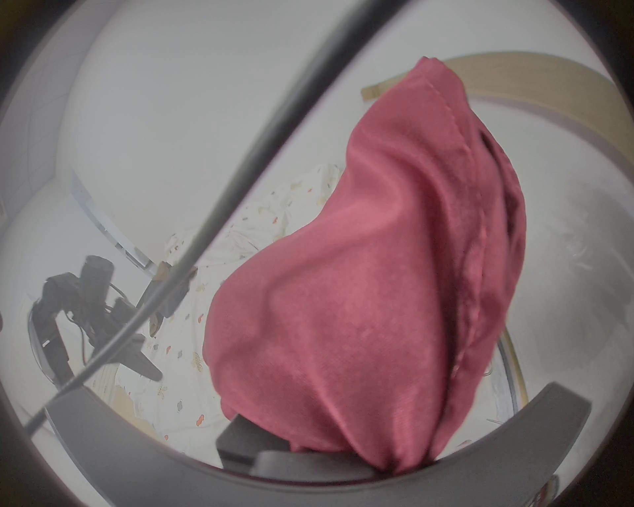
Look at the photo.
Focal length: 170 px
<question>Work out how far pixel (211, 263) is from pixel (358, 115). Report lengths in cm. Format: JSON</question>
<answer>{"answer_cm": 122}</answer>
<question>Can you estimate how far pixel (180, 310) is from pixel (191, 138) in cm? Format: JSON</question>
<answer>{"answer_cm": 109}</answer>
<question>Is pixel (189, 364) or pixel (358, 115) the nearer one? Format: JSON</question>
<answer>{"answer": "pixel (189, 364)"}</answer>
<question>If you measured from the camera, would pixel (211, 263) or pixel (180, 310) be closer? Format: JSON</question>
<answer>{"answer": "pixel (180, 310)"}</answer>
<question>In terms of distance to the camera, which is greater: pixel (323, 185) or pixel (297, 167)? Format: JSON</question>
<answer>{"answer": "pixel (297, 167)"}</answer>
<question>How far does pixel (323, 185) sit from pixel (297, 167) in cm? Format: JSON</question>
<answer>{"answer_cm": 40}</answer>
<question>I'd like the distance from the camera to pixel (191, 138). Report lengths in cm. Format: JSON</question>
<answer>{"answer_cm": 85}</answer>
